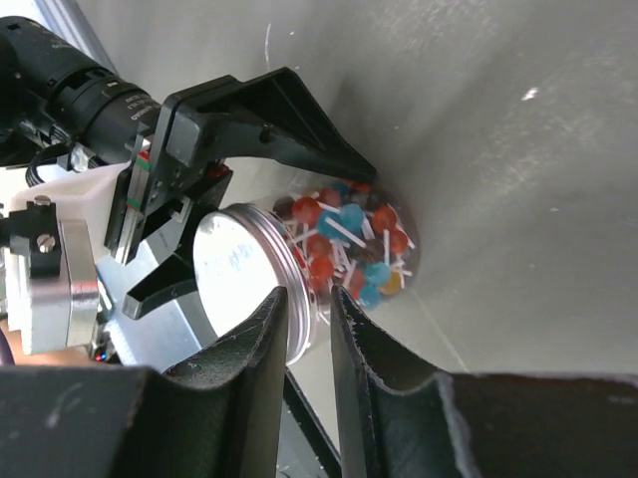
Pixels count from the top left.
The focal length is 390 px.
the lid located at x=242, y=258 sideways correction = Left 3.2 centimetres
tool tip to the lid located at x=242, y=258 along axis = 3.3 centimetres
